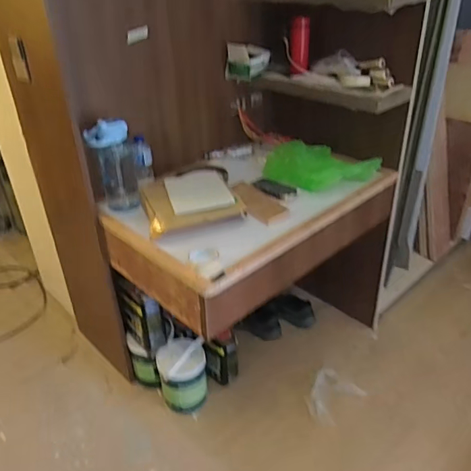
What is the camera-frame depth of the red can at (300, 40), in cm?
161.7
